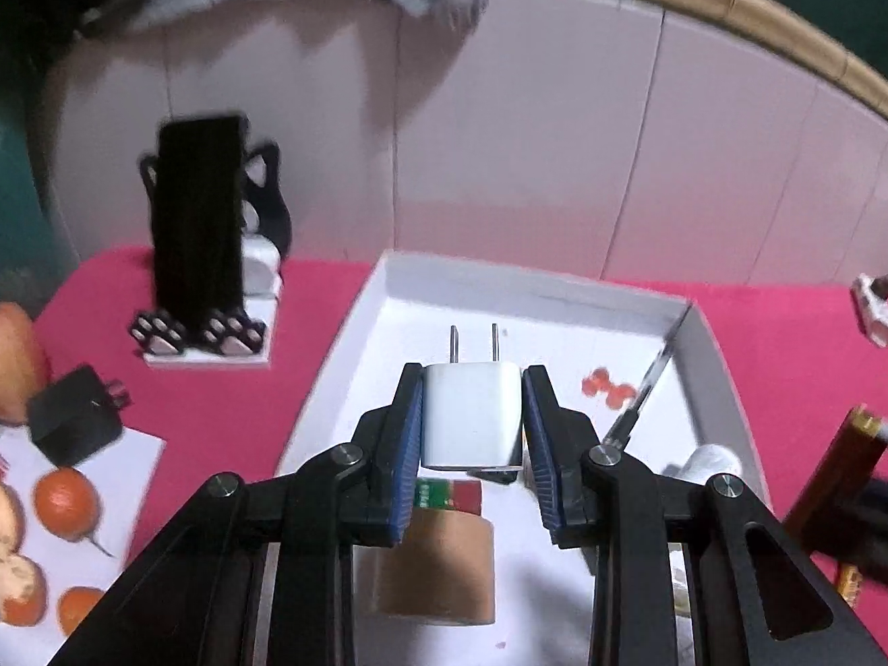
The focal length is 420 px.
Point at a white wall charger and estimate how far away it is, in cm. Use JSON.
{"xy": [471, 417], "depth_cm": 10.2}
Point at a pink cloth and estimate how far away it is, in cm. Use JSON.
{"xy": [801, 360], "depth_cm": 31.4}
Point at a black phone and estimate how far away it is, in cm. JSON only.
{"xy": [201, 153], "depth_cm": 23.5}
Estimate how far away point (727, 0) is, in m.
0.260
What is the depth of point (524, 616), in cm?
15.3
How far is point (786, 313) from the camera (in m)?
0.373
